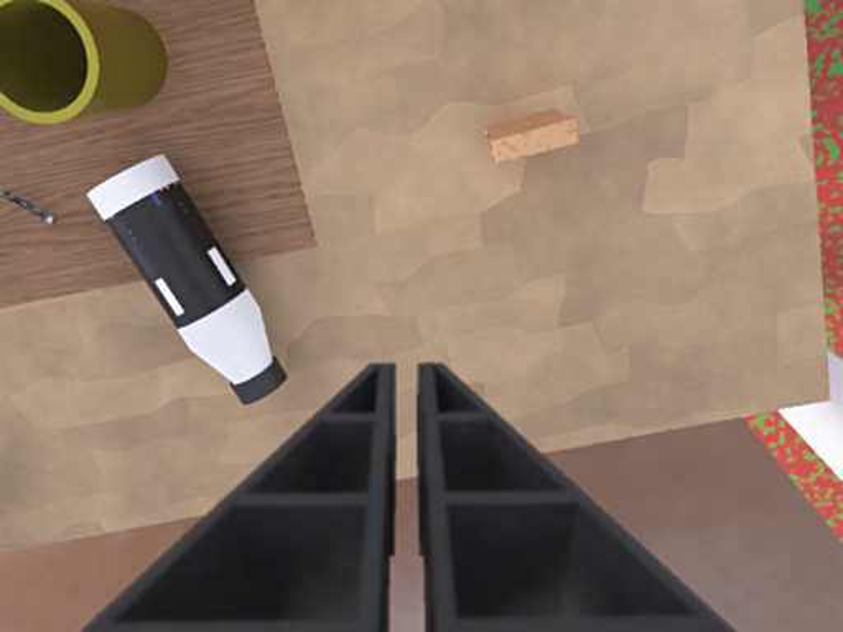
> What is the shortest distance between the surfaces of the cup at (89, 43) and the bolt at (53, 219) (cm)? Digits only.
7
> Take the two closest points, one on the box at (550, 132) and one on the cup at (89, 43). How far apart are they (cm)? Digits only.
17
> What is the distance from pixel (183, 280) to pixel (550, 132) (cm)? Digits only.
20
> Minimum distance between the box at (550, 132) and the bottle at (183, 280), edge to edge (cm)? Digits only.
15
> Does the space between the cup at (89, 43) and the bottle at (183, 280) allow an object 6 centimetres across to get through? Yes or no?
no
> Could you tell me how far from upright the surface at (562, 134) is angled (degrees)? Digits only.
90
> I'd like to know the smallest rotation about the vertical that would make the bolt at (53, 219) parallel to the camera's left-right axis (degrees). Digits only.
29
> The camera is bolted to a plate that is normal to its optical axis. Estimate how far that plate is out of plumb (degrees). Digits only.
70
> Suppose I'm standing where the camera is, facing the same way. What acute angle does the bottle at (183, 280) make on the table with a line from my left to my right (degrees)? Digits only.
62
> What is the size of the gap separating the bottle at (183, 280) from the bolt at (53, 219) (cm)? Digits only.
4
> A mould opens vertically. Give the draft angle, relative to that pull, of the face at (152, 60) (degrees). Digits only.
2
